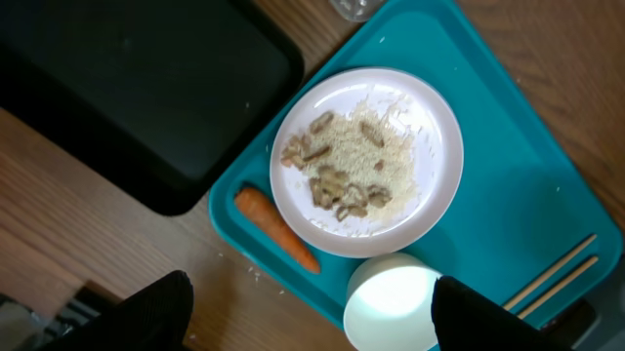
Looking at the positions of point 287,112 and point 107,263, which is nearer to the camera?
point 287,112

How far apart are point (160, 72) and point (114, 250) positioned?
18.7 centimetres

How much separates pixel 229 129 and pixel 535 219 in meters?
0.352

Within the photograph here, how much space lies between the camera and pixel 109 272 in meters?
0.330

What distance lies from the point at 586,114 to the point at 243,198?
362mm

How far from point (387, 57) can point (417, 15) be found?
0.044 m

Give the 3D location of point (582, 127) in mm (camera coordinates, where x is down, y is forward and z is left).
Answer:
(-52, 333, -285)

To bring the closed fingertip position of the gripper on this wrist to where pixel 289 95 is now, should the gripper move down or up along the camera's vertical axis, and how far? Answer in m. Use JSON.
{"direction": "up", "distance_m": 0.108}

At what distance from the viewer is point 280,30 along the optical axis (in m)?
0.277

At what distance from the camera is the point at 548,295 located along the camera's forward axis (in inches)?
15.32

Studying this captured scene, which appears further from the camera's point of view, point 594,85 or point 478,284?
point 478,284

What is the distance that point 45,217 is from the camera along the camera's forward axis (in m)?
0.307

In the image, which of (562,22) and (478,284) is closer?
(562,22)

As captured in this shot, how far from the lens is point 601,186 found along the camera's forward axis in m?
0.357

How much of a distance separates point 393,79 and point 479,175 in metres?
0.144

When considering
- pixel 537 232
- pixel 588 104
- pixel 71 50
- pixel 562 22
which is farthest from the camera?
pixel 537 232

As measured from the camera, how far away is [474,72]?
303mm

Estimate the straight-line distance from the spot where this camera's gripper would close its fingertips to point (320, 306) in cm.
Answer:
28.3

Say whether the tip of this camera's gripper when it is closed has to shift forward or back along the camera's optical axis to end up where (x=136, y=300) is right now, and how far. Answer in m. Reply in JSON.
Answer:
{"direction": "back", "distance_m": 0.024}

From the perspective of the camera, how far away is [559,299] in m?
0.387

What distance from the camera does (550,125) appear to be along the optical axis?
328 mm

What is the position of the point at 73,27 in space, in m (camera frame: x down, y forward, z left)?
(-0.124, 0.261, 0.200)

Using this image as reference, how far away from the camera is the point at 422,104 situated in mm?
301

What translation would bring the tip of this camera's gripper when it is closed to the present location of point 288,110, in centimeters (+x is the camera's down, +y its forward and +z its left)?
(-9.4, 19.4, 2.2)

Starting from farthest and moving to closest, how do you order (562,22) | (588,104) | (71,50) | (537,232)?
(537,232)
(588,104)
(562,22)
(71,50)

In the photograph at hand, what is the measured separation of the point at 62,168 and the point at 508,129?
1.437 feet

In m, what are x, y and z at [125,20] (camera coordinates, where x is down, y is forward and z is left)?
(-0.131, 0.263, 0.158)
